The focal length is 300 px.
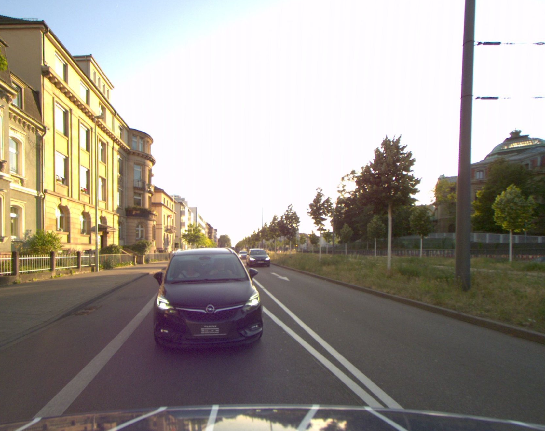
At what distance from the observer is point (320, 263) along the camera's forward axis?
22.7m

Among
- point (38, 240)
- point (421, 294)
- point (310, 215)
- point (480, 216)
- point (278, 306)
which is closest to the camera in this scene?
point (278, 306)

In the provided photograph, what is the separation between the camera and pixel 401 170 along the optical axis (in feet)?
43.9

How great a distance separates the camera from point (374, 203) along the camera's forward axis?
1415 cm

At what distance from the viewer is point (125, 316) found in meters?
7.06

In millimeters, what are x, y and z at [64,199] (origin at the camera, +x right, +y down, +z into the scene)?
(-15529, -1310, 19993)

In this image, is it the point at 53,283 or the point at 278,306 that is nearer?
the point at 278,306

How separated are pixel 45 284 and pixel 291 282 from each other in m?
11.2

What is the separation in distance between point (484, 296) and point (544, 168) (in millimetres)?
76508

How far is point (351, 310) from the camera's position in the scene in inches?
314

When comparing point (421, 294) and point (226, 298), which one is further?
point (421, 294)

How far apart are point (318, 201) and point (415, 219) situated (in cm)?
1727

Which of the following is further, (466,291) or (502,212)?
(502,212)

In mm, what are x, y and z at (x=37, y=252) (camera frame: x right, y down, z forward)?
(-12197, 1770, 13256)

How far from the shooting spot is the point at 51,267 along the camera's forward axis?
12677 millimetres

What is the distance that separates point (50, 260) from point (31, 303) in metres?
6.43

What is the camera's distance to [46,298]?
8.23 m

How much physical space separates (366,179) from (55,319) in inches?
507

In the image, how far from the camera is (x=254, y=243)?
72.5m

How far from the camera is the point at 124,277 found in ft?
50.6

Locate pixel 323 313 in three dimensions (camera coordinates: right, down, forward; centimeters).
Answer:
(122, 248, 757)

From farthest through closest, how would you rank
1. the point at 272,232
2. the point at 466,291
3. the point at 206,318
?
1. the point at 272,232
2. the point at 466,291
3. the point at 206,318

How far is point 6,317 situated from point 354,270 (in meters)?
15.3
